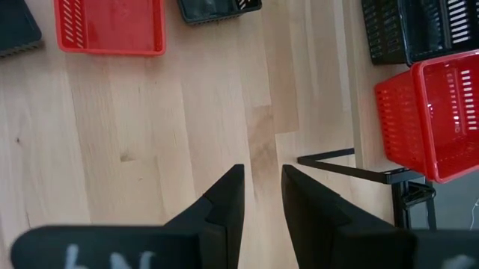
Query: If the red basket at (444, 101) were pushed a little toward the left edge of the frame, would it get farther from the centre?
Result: no
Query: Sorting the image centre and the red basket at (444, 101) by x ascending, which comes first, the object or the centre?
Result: the centre
